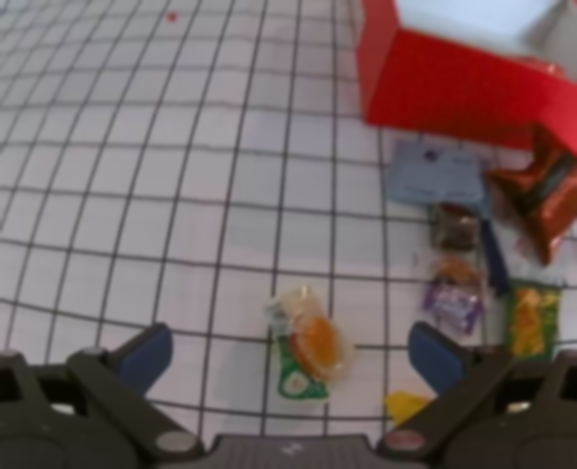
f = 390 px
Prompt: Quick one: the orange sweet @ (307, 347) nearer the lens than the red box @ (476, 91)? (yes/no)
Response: yes

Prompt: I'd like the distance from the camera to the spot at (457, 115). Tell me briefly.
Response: About 28.9 cm.

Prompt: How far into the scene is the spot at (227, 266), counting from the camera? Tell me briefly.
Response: 25.8 cm.

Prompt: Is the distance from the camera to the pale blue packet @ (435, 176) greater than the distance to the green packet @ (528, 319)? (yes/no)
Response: yes

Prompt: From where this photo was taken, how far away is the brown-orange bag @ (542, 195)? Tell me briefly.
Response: Close to 24.4 cm.

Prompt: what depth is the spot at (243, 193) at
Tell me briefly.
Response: Roughly 28.1 cm from the viewpoint.

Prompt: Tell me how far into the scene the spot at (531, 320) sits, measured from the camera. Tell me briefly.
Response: Roughly 23.3 cm.

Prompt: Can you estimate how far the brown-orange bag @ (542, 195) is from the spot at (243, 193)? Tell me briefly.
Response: Estimated: 22.4 cm.

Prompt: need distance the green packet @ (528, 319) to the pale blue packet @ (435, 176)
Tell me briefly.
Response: Roughly 12.8 cm in a straight line.

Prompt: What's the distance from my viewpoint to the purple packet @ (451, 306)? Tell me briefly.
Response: Looks like 24.6 cm.

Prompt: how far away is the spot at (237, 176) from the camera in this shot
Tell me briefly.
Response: 28.7 cm or so.

